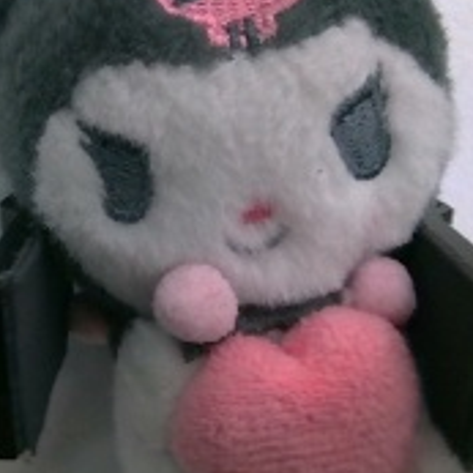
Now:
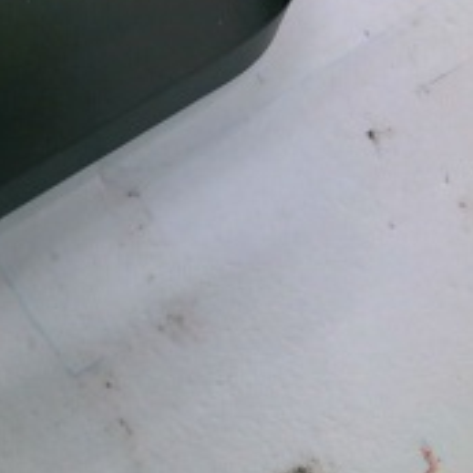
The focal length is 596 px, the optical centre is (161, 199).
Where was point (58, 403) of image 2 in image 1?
out of view
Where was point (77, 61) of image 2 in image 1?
out of view
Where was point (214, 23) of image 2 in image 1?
out of view
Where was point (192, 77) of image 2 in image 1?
out of view
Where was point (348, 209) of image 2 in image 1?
out of view
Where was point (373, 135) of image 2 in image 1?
out of view
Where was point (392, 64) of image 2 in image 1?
out of view
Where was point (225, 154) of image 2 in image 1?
out of view
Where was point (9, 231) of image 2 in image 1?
out of view
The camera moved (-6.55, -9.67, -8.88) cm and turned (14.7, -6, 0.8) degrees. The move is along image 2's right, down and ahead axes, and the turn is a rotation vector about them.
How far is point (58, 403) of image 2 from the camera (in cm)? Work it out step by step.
In image 1: out of view, so can't triangulate
Depth by eye ≈ 21.1 cm
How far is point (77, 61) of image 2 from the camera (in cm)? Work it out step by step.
In image 1: out of view, so can't triangulate
Depth by eye ≈ 26.5 cm
